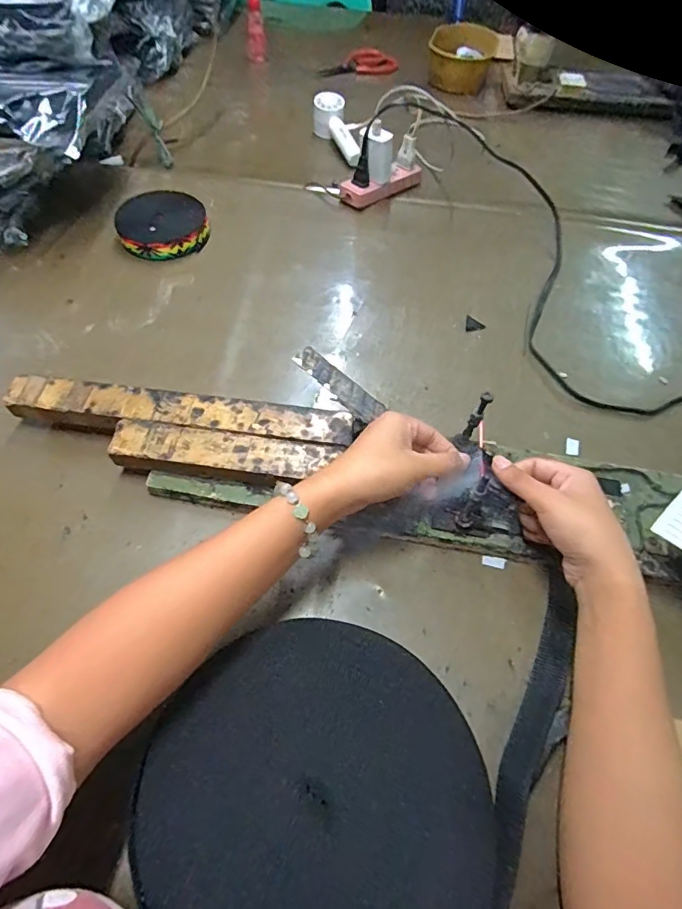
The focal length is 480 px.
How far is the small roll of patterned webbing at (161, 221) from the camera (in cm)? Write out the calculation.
Opposite edges: (113, 224), (209, 224)
Real span ≈ 12.9 cm
Apparent span = 209 - 113 = 96 px
Distance from the camera = focal length · real span / apparent span = 480 · 12.9 / 96 = 64.5 cm
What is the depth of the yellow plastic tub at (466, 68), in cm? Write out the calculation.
Opposite edges: (462, 22), (462, 95)
Real span ≈ 14.7 cm
Apparent span = 95 - 22 = 73 px
Distance from the camera = focal length · real span / apparent span = 480 · 14.7 / 73 = 96.7 cm
